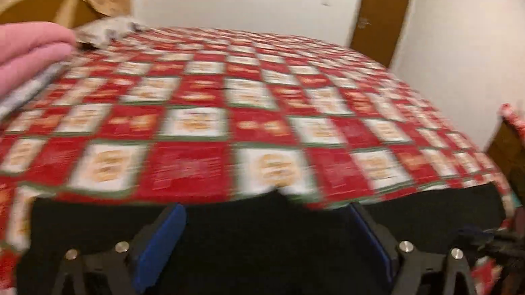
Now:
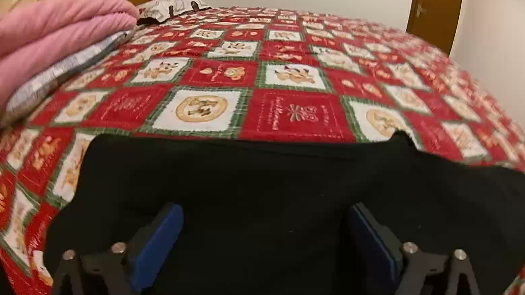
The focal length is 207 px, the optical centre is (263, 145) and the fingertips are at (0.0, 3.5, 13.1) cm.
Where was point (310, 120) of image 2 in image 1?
[194, 175]
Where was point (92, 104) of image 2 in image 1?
[29, 154]
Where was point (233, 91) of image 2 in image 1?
[136, 145]
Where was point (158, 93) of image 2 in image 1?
[77, 146]
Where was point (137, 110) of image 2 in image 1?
[60, 165]
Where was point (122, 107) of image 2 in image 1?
[50, 161]
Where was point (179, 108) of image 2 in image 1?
[90, 166]
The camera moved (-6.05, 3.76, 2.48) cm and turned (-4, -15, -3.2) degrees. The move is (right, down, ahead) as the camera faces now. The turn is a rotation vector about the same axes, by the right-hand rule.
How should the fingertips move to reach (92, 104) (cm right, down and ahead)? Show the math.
Same point in image 1: (29, 154)
Lens distortion: too large to triangulate
Depth ≈ 20.3 cm
Right of the camera ≈ -23.1 cm
Down from the camera ≈ -5.6 cm
From the fingertips = (right, down, depth) − fingertips = (-23.1, -5.6, 20.3) − (0.0, 3.5, 13.1) = (-23.1, -9.1, 7.2) cm
Would the fingertips close on that exact spot? no
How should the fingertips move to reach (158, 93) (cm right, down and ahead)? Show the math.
Same point in image 1: (77, 146)
Lens distortion: too large to triangulate
Depth ≈ 21.9 cm
Right of the camera ≈ -12.6 cm
Down from the camera ≈ -6.3 cm
From the fingertips = (right, down, depth) − fingertips = (-12.6, -6.3, 21.9) − (0.0, 3.5, 13.1) = (-12.6, -9.8, 8.8) cm
Would the fingertips close on that exact spot? no
